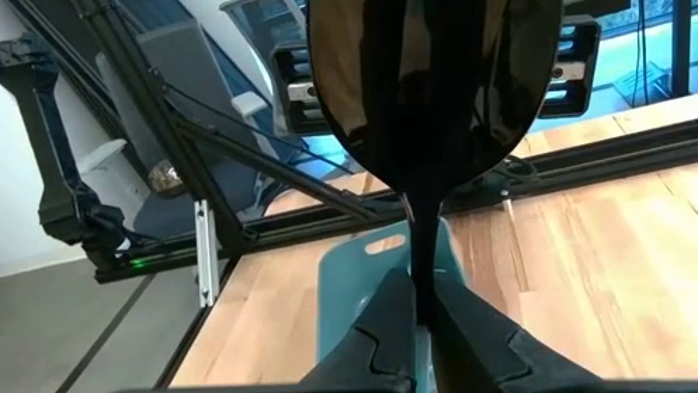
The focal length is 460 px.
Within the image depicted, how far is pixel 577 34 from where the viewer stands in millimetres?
243

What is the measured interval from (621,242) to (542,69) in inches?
18.29

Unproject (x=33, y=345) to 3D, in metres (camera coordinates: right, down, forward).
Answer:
(-1.606, 0.766, 2.422)

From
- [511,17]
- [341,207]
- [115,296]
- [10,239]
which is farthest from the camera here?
[10,239]

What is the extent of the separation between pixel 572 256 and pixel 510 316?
0.105 metres

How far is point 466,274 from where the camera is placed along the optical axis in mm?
511

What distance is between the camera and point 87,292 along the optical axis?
2726 millimetres

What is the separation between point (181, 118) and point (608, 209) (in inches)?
21.65

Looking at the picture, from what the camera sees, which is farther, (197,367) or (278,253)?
(278,253)

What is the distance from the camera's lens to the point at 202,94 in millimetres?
1922

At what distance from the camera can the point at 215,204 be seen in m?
0.687

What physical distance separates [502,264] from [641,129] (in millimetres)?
318

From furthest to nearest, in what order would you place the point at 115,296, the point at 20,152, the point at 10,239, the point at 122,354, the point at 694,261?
the point at 10,239
the point at 20,152
the point at 115,296
the point at 122,354
the point at 694,261

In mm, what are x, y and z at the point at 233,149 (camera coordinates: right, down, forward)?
(-153, -63, 629)

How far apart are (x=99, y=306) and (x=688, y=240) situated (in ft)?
9.020

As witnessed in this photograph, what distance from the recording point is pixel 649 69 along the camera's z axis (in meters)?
2.520

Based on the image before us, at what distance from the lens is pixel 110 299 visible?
2.565 metres

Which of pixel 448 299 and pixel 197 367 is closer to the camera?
pixel 448 299

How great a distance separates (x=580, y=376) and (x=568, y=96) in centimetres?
24.1

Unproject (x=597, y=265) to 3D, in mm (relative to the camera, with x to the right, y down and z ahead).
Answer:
(259, 72, 450)

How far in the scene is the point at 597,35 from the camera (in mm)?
239

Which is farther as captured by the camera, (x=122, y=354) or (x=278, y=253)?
(x=122, y=354)

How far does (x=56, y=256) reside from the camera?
10.278ft
